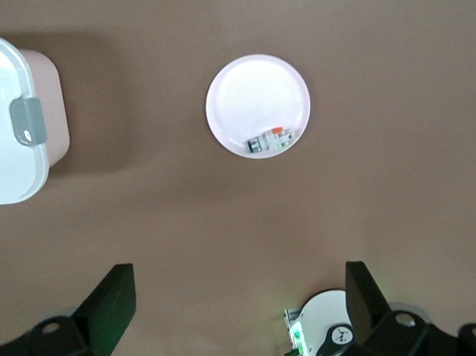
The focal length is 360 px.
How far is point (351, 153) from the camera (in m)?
0.68
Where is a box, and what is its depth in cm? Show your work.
Pixel: (2, 128)
Endpoints: (17, 49), (17, 202)
Apparent size = 202 - 49 = 153 px
Real size ≈ 21.5 cm
Distance = focal length · real size / apparent size = 360 · 21.5 / 153 = 50.6 cm
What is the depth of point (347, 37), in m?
0.63
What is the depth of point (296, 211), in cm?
70.2
